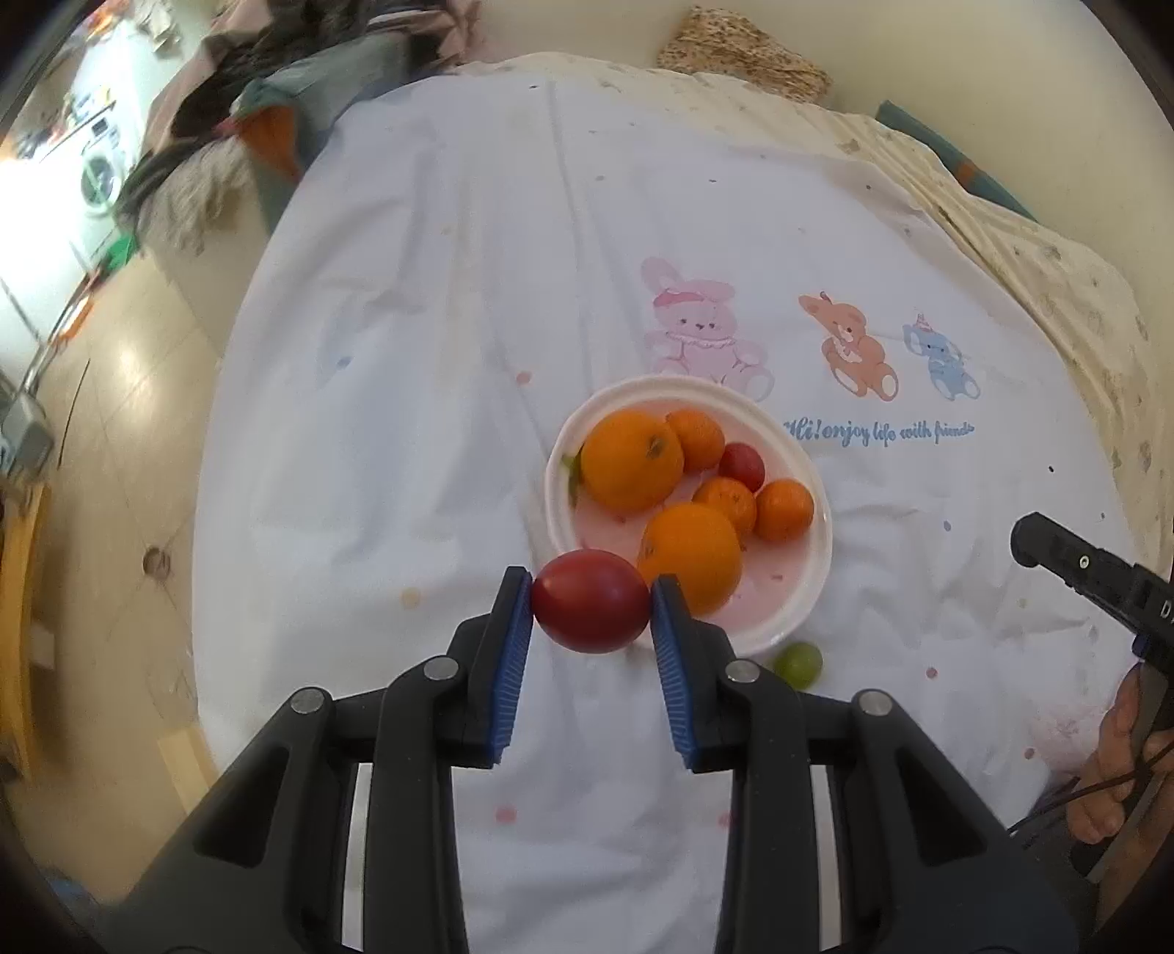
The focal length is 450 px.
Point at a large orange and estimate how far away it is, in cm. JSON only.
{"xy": [690, 541], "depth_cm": 22.7}
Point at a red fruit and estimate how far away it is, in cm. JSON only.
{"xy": [739, 461], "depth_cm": 29.9}
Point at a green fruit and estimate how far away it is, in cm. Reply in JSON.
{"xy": [800, 664], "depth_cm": 23.5}
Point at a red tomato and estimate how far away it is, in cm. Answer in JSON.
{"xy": [588, 597], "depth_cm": 10.8}
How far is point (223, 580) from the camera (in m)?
0.21
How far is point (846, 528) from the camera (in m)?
0.30
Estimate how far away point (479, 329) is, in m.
0.32
